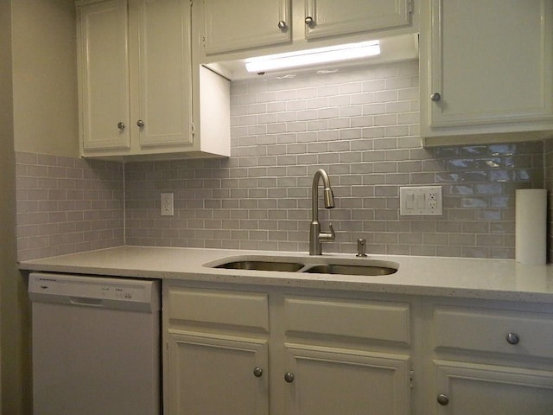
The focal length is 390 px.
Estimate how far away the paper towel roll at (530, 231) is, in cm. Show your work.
Edge pixels: (530, 188), (530, 264)
True size: about 31.2 cm
Size in pixels = 264 - 188 = 76 px
Distance from the camera = focal length * true size / size in pixels = 390 * 31.2 / 76 = 160.1 cm
